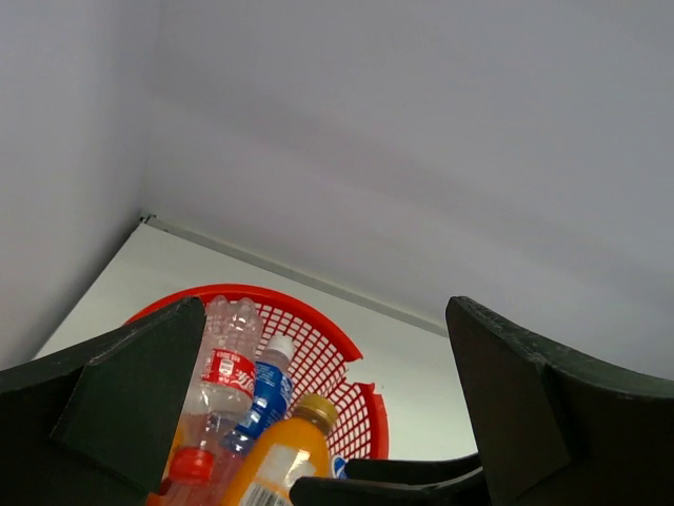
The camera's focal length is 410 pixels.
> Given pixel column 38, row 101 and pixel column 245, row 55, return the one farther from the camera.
pixel column 245, row 55
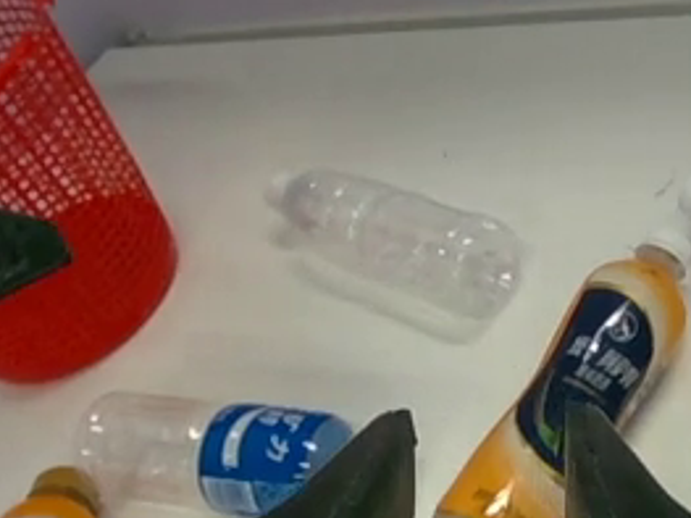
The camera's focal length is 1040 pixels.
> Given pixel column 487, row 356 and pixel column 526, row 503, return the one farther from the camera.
pixel column 487, row 356
